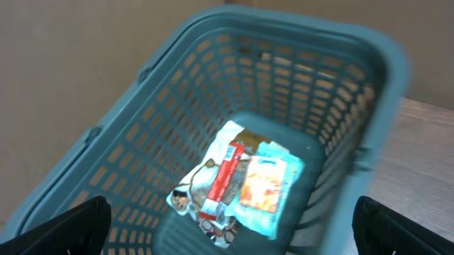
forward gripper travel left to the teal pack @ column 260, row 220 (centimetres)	16.6
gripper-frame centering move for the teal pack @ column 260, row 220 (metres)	0.047 right; 0.191 down
